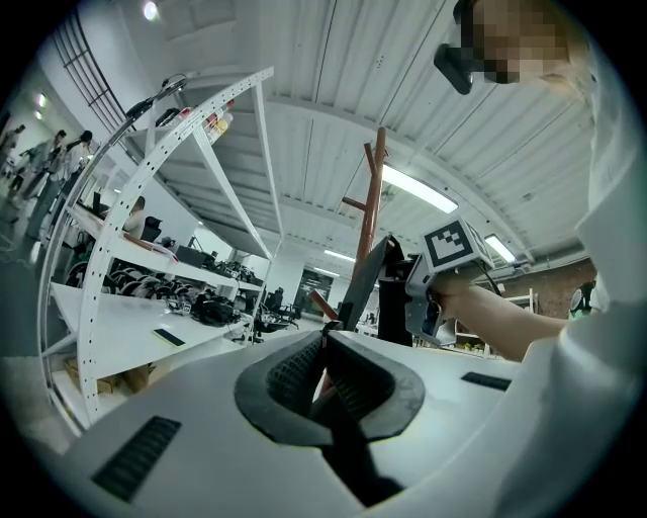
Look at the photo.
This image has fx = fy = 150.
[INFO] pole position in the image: [373, 203]
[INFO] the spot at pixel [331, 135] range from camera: 1.56 m
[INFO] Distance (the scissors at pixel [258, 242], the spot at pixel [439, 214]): No scissors in this image
